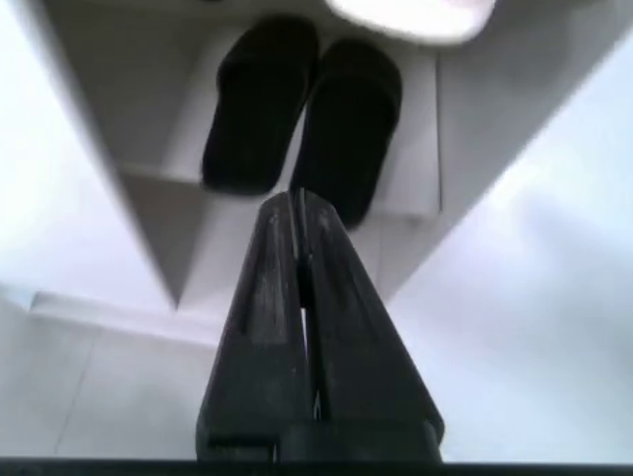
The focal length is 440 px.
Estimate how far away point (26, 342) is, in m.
0.762
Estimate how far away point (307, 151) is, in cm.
39.3
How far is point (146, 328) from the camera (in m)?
0.762
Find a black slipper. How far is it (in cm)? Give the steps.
Position in the image: (268, 65)
Opposite edges: (219, 94), (299, 115)
Apparent span = sqrt((299 - 219)^2 + (115 - 94)^2) = 83 px
Real span ≈ 7.9 cm
Depth = focal length * real span / apparent span = 440 * 7.9 / 83 = 41.9 cm
